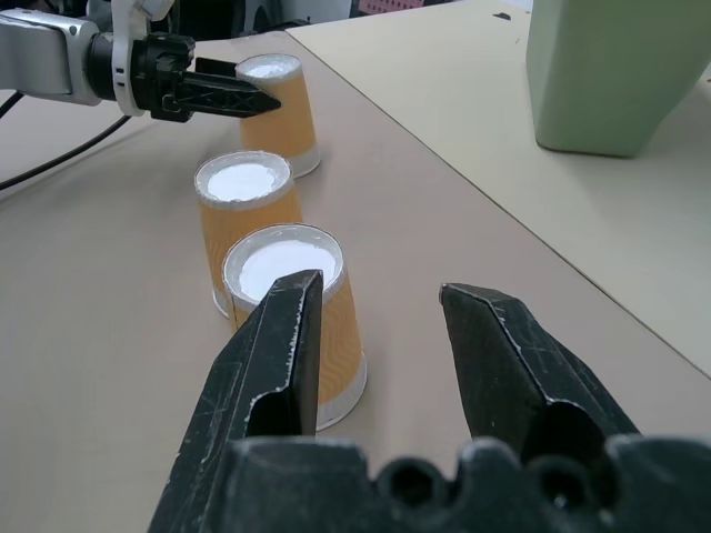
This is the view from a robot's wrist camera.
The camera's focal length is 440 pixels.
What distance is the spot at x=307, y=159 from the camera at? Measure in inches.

15.0 inches from the camera.

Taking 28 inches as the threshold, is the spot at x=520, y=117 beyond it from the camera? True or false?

False

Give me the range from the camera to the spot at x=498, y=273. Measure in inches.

It's about 11.8 inches away.

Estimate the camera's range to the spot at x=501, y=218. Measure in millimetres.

345 millimetres.

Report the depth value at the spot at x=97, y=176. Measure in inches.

I'd estimate 14.7 inches.

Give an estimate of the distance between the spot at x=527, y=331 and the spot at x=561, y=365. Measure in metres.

Close to 0.008 metres.

